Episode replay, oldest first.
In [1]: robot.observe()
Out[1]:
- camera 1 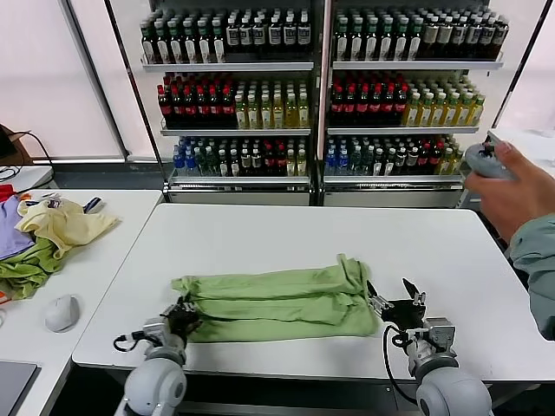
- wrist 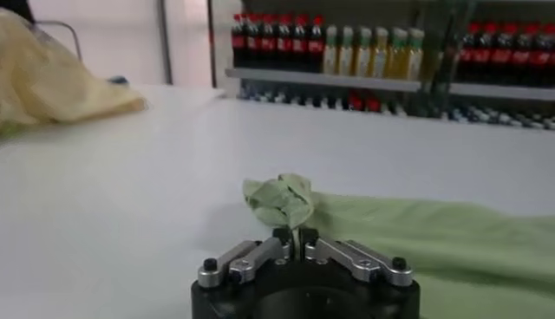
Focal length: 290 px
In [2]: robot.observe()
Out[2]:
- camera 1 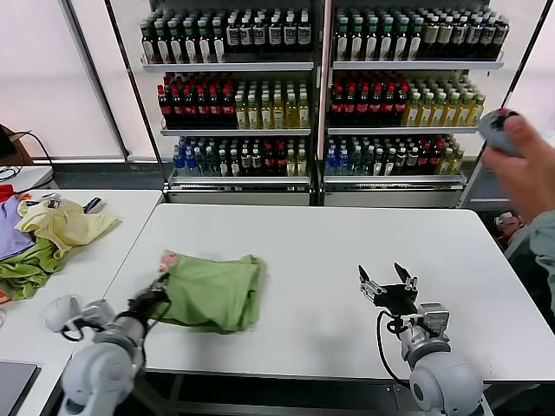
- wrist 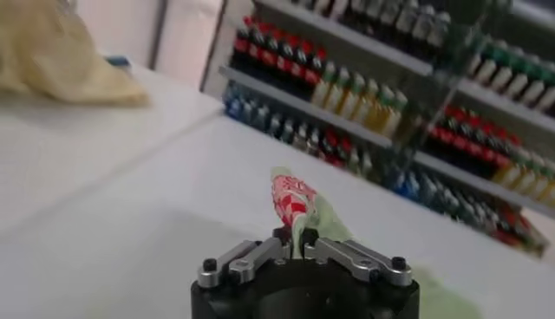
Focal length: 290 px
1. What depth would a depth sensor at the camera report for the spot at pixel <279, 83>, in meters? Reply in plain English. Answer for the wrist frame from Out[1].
The camera is 1.5 meters from the spot at pixel <279, 83>.
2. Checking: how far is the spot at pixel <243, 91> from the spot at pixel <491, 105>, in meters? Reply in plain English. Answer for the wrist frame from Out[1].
Looks like 1.3 meters.
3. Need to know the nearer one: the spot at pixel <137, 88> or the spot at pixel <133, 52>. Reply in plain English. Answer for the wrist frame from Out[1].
It looks like the spot at pixel <137, 88> is nearer.
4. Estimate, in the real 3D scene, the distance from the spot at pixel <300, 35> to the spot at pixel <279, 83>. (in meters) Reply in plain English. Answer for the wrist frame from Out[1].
Estimated: 0.3 meters.
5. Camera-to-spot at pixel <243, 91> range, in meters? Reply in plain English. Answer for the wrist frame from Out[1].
Around 1.5 meters.
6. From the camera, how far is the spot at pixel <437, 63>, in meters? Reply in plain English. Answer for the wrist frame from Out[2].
Roughly 1.2 meters from the viewpoint.
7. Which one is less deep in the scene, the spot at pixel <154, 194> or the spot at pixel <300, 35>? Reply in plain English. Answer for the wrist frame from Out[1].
Going with the spot at pixel <154, 194>.
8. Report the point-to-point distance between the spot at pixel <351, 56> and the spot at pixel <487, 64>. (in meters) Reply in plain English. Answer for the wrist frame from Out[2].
I'd say 0.6 meters.
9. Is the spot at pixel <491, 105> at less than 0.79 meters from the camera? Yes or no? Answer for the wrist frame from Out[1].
No.
